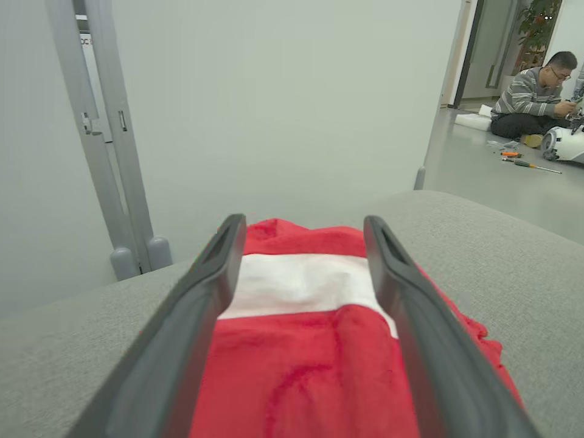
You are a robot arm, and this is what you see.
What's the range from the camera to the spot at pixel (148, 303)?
30.3 centimetres.
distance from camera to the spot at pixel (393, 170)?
96.4 centimetres.
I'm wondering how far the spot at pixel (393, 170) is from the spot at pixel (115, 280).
83.0 centimetres.
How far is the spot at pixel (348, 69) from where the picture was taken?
70.3 centimetres.
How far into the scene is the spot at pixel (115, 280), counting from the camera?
60.8 centimetres.
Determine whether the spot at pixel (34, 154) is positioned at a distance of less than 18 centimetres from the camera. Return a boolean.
False
